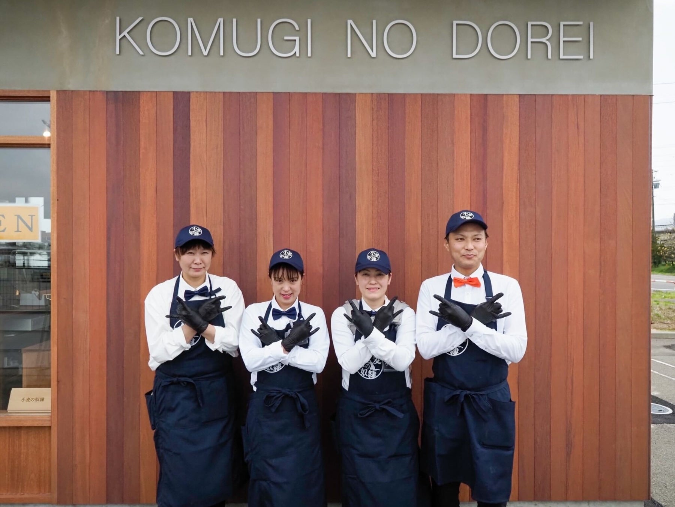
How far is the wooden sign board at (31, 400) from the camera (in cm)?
294.7
